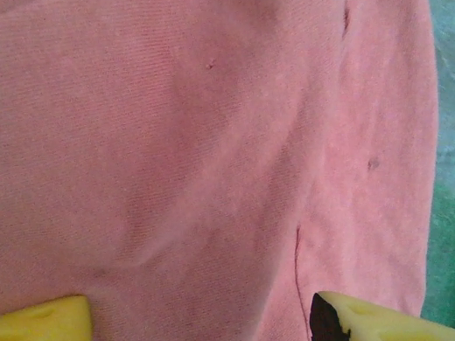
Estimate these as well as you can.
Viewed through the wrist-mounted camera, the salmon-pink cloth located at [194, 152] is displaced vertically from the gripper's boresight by 37 millimetres up.
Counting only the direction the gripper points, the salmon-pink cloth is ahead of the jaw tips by 22 millimetres.
